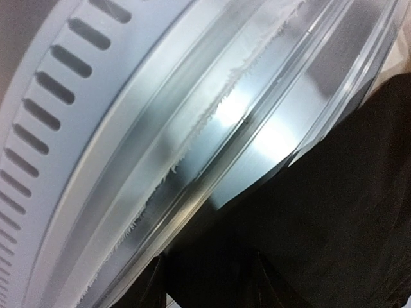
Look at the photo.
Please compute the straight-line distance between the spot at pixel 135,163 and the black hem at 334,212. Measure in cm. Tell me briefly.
distance from the spot at pixel 135,163 to the black hem at 334,212 is roughly 9.8 cm
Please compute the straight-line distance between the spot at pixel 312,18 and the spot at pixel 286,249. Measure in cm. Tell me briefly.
distance from the spot at pixel 312,18 to the spot at pixel 286,249 is roughly 10.5 cm
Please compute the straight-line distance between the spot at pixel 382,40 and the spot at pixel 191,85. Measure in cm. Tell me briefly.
distance from the spot at pixel 382,40 to the spot at pixel 191,85 is roughly 11.3 cm
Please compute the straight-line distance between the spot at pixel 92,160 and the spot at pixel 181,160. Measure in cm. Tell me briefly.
distance from the spot at pixel 92,160 to the spot at pixel 181,160 is roughly 3.3 cm
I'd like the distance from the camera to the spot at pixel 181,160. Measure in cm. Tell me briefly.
The camera sees the spot at pixel 181,160 at a depth of 7.9 cm.
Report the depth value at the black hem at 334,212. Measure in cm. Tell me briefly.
Looking through the camera, the black hem at 334,212 is about 9.7 cm away.
